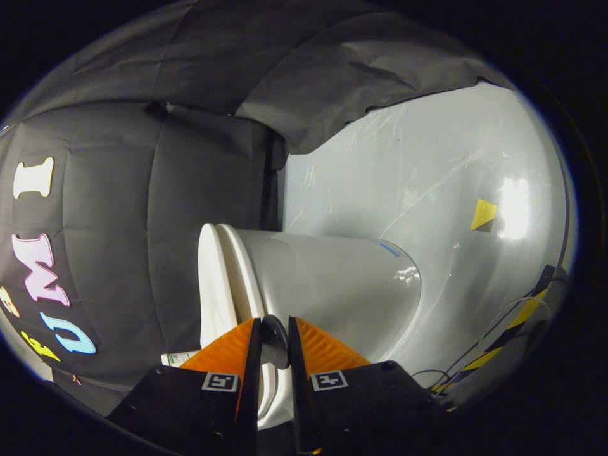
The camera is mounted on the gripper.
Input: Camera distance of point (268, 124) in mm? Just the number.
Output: 632
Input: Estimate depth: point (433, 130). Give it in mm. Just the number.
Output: 237
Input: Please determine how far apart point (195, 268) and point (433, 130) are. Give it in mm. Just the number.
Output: 785
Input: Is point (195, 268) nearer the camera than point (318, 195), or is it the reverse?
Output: point (318, 195)
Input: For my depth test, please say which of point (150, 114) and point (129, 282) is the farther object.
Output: point (129, 282)
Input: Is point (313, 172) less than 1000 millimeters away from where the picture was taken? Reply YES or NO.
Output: YES
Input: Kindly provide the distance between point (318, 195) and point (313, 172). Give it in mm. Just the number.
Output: 85
